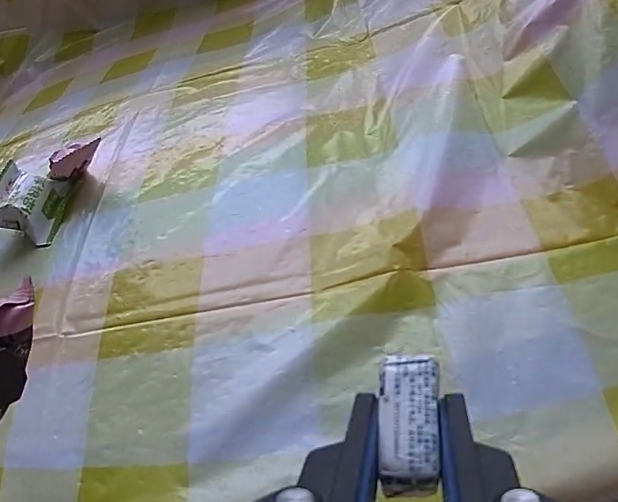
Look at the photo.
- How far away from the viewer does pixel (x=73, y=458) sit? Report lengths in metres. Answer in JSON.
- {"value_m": 0.191}
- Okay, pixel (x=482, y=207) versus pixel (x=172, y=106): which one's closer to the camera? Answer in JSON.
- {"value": "pixel (x=482, y=207)"}
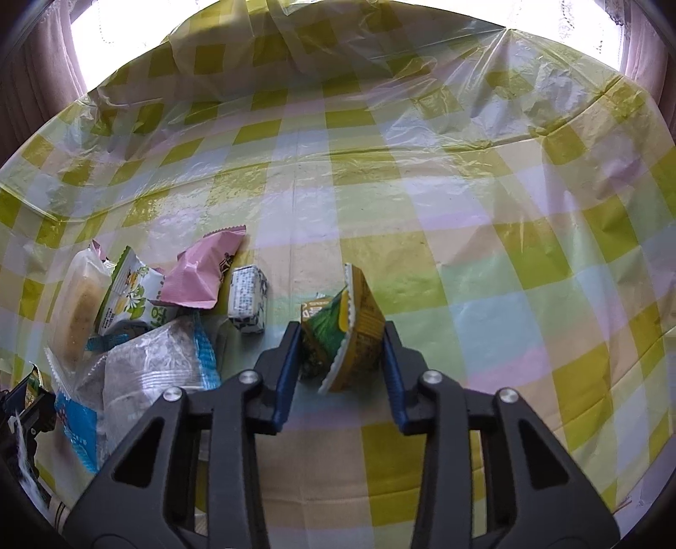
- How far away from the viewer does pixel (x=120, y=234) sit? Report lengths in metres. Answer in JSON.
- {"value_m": 0.193}
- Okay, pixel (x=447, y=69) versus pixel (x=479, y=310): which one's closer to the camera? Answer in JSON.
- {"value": "pixel (x=479, y=310)"}
